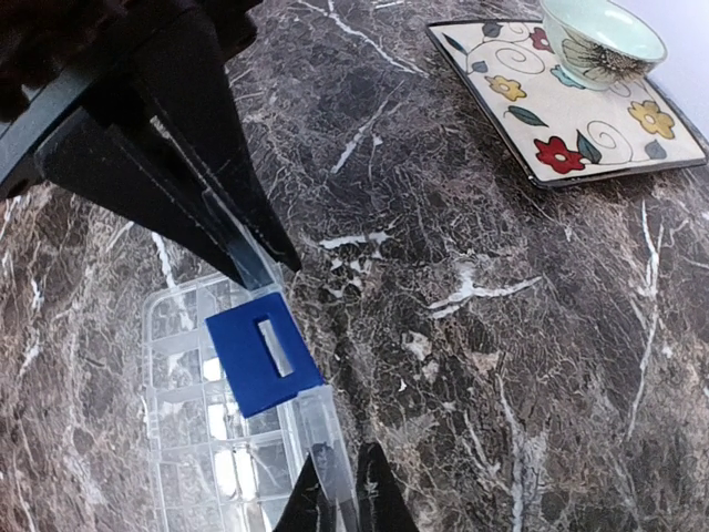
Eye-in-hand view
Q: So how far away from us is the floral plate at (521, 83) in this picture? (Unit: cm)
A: 26.6 cm
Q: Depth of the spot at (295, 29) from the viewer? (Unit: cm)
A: 34.1 cm
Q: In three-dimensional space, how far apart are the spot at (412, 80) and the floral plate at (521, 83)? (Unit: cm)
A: 9.2 cm
